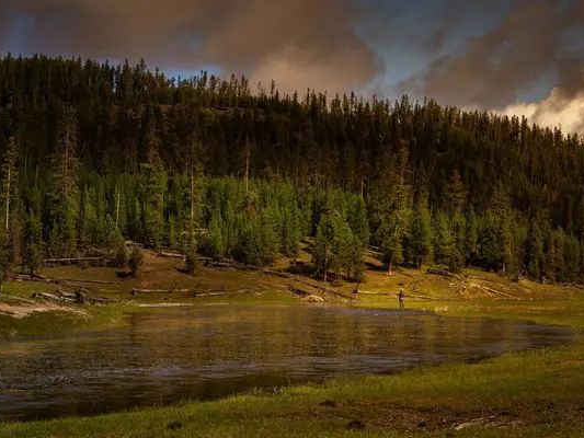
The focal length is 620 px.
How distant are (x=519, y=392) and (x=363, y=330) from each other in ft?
123

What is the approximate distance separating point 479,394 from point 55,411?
17.5m

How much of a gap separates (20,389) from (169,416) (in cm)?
1128

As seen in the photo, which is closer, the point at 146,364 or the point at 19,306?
the point at 146,364

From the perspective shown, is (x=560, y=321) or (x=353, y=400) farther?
(x=560, y=321)

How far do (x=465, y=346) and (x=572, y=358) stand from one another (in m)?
13.1

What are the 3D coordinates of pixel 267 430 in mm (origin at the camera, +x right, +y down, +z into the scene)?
(-752, 6617, 19289)

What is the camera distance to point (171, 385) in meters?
30.9

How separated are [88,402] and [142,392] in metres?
2.90

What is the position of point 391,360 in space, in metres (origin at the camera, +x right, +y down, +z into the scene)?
(6.50, 9.26, 40.41)

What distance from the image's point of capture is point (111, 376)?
33.3m

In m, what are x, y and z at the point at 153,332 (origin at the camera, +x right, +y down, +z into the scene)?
(-12.64, 10.39, 56.50)

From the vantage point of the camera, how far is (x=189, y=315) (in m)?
78.0

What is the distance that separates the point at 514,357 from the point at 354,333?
884 inches

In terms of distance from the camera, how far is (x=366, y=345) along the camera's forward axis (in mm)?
49465

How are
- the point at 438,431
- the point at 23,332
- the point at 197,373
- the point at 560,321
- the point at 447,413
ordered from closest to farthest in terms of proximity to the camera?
the point at 438,431 → the point at 447,413 → the point at 197,373 → the point at 23,332 → the point at 560,321

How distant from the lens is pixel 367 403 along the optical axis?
24.6 metres

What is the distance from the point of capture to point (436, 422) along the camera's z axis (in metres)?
20.9

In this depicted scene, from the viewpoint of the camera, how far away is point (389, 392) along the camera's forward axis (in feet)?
88.5

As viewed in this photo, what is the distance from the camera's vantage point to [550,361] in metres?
34.2

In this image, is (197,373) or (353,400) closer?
(353,400)

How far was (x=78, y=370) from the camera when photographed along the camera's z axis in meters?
34.8

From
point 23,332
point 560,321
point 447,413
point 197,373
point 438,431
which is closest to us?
point 438,431
